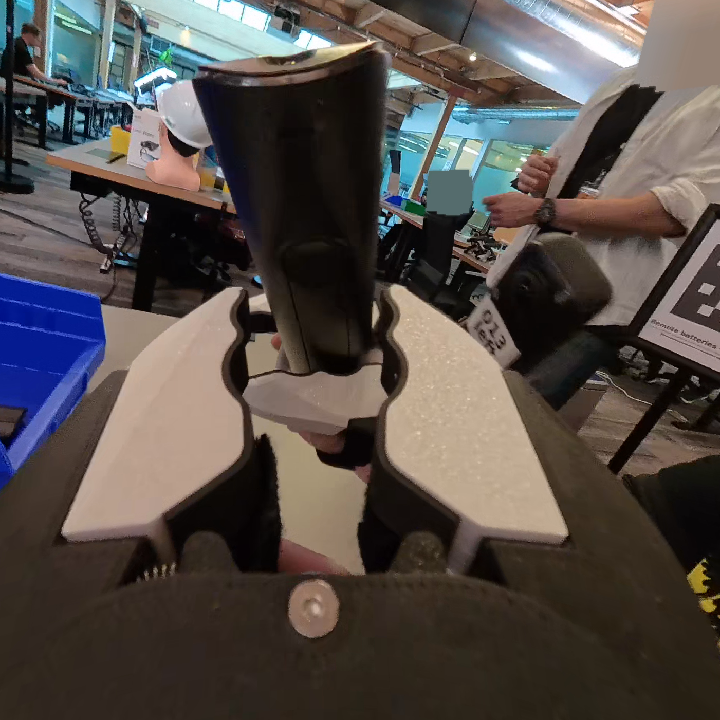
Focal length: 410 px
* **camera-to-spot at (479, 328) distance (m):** 0.25
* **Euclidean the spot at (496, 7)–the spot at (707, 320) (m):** 4.30
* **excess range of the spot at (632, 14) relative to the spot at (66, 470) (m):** 3.76
